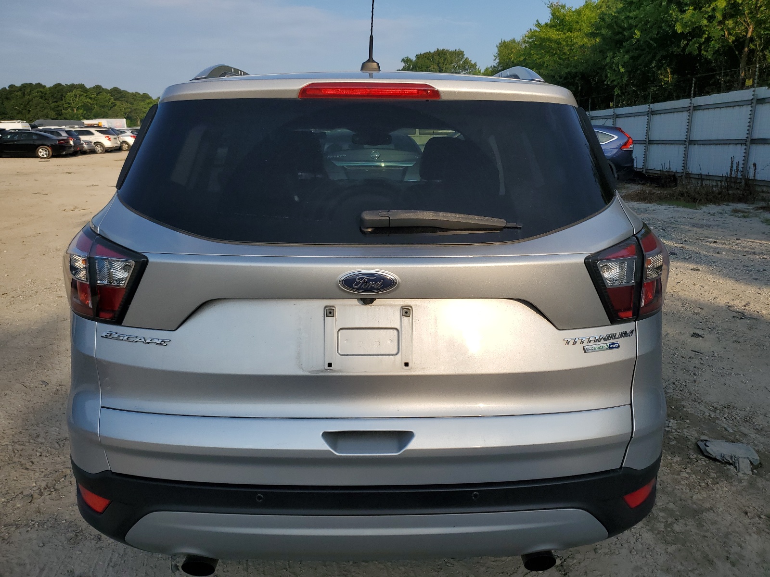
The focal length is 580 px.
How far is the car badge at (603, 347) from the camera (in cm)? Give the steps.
Edge pixels: (583, 349), (619, 344)
Actual size: about 9.0 cm
Apparent size = sqrt((619 - 583)^2 + (349 - 344)^2) = 36 px
Distance = focal length * actual size / apparent size = 580 * 9.0 / 36 = 145.0 cm
